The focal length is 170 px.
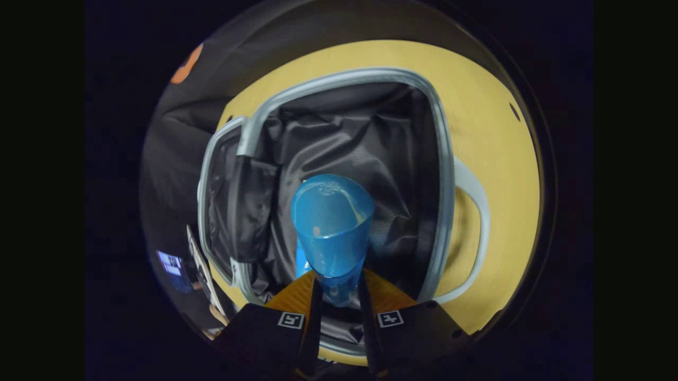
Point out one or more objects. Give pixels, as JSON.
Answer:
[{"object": "blue bottle", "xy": [331, 221]}]

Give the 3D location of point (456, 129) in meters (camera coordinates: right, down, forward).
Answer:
(0.167, -0.121, 0.174)

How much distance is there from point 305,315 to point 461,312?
261mm

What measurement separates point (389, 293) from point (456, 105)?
28.5cm

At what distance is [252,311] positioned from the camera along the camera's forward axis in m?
0.064

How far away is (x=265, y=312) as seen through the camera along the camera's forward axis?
66mm

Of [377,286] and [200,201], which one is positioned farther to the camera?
[200,201]

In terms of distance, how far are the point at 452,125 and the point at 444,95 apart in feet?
0.221

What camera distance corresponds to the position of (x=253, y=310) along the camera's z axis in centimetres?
6.5

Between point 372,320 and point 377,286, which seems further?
point 377,286

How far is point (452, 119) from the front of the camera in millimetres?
175

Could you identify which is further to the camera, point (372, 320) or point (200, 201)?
point (200, 201)

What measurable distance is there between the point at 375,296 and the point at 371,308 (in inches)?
0.62

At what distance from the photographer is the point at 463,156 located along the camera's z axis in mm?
174

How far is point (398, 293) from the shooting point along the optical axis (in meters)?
0.091

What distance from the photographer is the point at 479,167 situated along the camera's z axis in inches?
6.48

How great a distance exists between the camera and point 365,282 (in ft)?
0.363

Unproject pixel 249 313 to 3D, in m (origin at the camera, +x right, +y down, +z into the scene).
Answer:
(-0.043, 0.060, 0.063)
